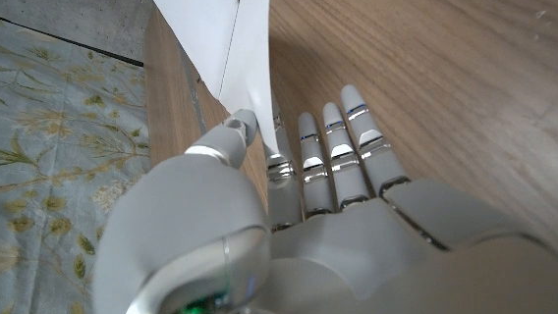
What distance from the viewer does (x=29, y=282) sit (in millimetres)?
317

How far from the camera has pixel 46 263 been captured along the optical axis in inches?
13.46

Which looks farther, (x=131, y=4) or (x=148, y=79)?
(x=131, y=4)

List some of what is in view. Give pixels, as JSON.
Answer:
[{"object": "white strip", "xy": [236, 47]}]

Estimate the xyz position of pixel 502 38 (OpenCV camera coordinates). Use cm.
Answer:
(11.5, -5.6, 10.9)

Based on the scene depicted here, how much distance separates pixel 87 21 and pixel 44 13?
0.10m

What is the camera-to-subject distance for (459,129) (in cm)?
11.7

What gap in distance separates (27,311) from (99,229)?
0.14 m

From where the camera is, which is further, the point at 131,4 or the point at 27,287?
the point at 131,4

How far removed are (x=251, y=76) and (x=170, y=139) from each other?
435 mm

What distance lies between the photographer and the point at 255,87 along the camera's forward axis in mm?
119

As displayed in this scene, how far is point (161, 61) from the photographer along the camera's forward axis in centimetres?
64.9

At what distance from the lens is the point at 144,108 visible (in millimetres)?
725

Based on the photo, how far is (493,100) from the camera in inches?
4.26

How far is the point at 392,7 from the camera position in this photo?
15.5 cm

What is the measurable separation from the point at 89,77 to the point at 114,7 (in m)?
0.31

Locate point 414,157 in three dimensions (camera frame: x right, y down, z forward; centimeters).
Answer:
(8.4, 0.0, 13.2)
